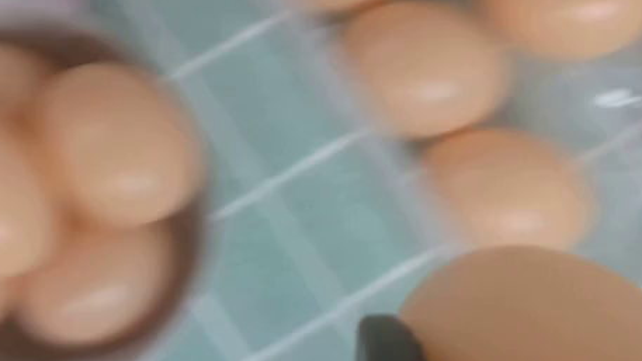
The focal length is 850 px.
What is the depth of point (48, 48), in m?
0.25
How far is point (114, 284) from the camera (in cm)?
24.2
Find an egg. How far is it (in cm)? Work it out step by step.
Location: (433, 72)
Edges: (397, 3), (463, 127)
Size in the image = sqrt((463 - 397)^2 + (127 - 3)^2) = 140 px
True size: about 4.2 cm
Depth = focal length * true size / size in the image = 850 * 4.2 / 140 = 25.5 cm
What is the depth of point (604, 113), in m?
0.29
